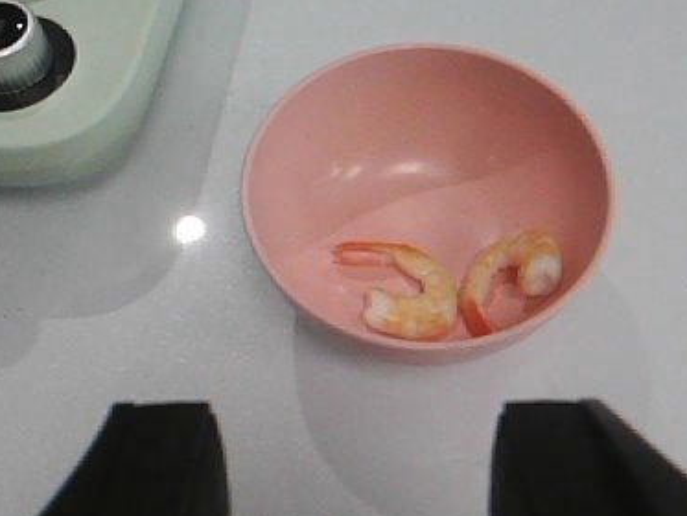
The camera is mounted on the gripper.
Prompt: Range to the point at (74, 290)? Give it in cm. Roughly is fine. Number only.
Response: 37

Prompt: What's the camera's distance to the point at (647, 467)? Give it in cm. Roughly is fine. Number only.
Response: 9

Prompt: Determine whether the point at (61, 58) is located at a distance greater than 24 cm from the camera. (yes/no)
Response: yes

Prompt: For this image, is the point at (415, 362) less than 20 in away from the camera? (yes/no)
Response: yes

